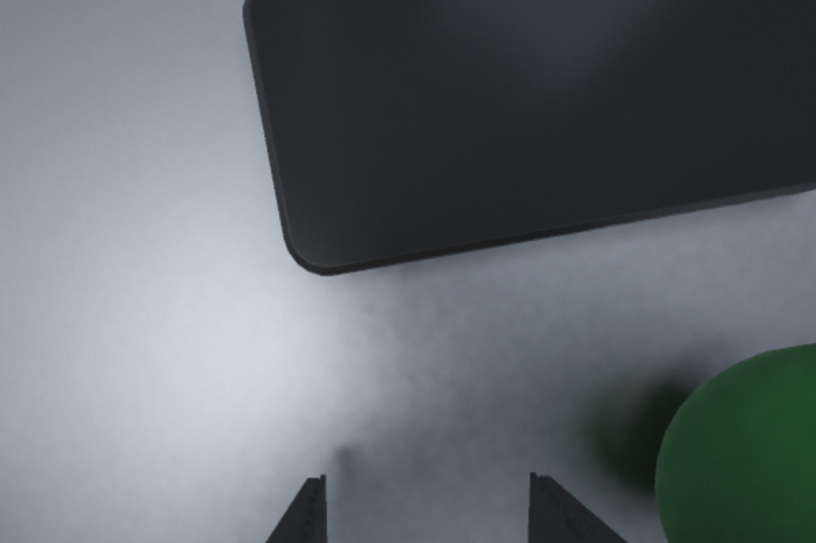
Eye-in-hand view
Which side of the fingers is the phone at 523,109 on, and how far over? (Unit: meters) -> 0.024 m right
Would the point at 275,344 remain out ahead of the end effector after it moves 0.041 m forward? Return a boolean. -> false
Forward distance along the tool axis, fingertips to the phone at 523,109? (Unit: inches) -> approx. 1.1 in
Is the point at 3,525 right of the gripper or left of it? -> left
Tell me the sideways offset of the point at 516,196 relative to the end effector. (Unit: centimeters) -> 2.3 cm right
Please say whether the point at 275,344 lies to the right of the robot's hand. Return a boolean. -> false
